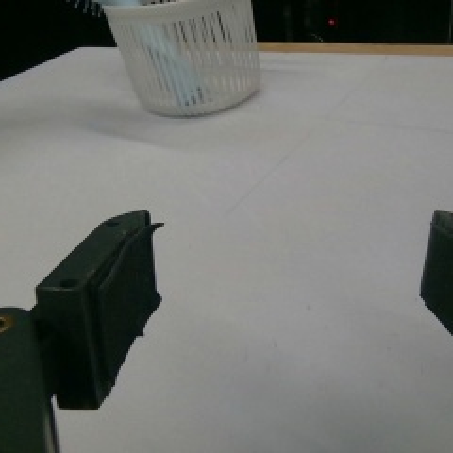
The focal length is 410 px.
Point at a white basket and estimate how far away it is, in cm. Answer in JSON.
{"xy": [185, 40], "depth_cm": 32.4}
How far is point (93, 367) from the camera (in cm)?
7.0
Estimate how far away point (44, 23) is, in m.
0.783
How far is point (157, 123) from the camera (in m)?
0.366
